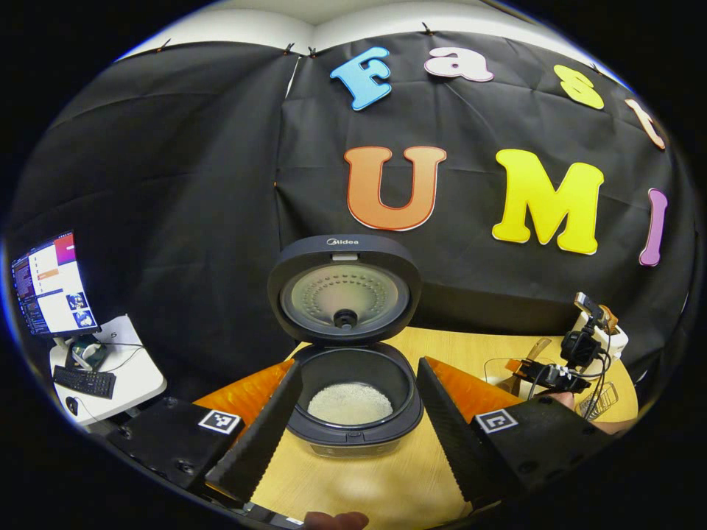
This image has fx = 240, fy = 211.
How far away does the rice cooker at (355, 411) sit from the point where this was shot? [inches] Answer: That's 13.4 in.
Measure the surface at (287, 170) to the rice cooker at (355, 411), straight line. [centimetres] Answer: Roughly 82.1 cm in a straight line.
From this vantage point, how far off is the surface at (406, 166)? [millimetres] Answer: That's 610 mm.
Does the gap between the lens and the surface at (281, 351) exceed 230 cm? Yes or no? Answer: No
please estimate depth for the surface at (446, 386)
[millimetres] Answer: The depth is 100 mm.
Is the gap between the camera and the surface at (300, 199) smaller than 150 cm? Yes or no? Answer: Yes
